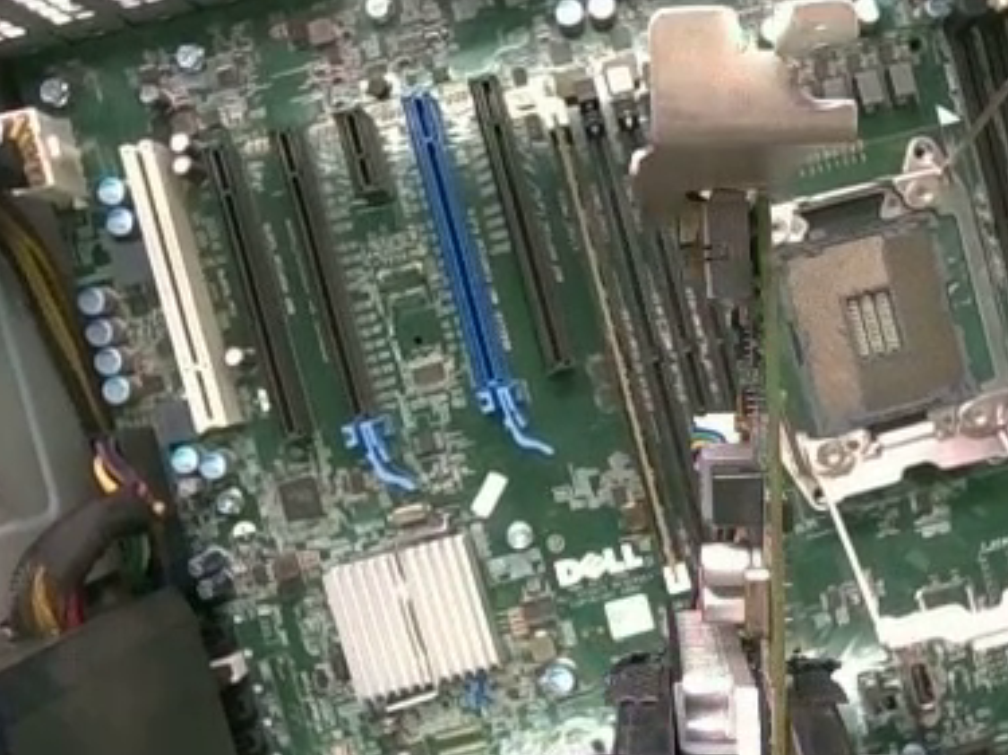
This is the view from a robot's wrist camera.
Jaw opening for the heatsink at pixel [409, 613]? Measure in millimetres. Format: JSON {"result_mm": 43}
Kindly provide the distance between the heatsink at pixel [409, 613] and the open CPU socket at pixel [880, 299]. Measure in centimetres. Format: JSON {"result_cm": 17.0}
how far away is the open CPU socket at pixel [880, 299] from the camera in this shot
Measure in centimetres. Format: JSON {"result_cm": 32.3}
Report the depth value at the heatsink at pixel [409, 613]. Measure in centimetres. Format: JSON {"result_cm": 31.5}
